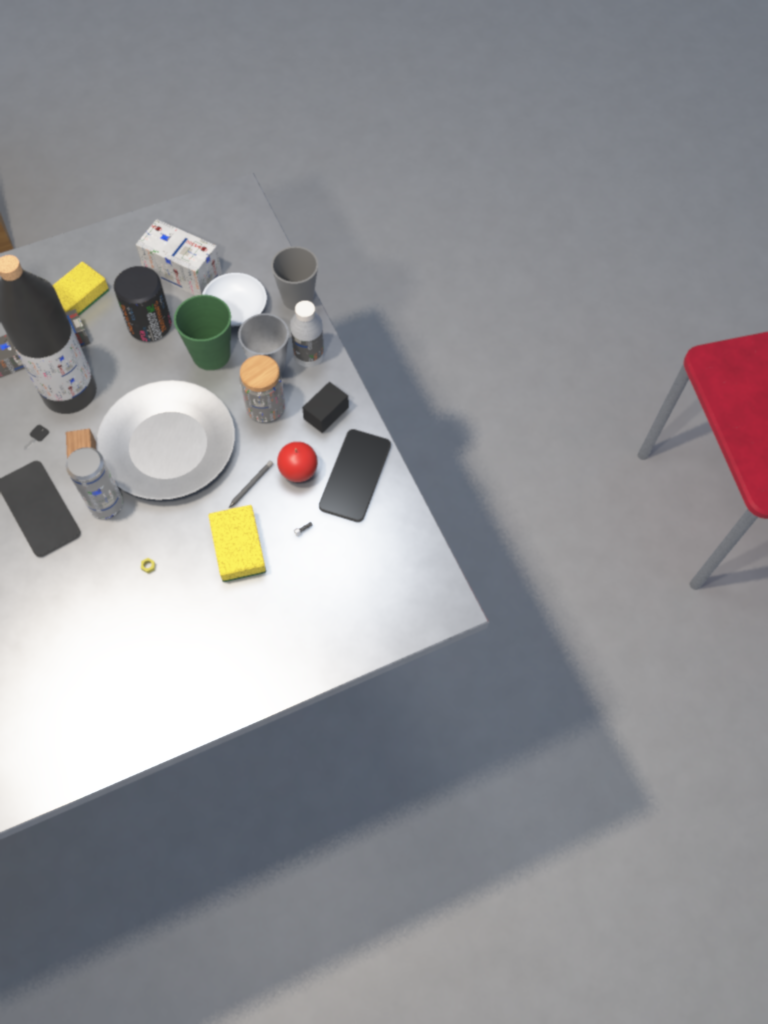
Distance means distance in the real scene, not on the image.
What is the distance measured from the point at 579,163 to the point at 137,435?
6.810 ft

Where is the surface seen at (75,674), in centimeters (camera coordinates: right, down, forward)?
(-43.5, 22.9, 141.0)

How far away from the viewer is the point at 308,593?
1.47 m

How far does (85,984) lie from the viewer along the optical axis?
2088mm

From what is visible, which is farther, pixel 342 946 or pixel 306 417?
pixel 342 946

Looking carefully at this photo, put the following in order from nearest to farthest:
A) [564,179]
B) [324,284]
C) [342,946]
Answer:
1. [342,946]
2. [324,284]
3. [564,179]

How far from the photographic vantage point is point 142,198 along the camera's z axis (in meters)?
3.02

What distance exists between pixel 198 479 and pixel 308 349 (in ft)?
0.90

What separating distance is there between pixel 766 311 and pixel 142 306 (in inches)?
78.52

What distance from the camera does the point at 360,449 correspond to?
156.7cm

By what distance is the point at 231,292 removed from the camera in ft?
5.58

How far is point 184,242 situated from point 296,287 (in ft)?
0.69

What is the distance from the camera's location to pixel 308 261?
165.6cm

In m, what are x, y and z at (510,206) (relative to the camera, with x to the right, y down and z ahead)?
(0.384, -0.928, 3.036)

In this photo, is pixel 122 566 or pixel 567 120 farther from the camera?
pixel 567 120

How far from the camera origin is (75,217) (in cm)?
298.7

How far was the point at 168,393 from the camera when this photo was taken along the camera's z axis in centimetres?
159.7
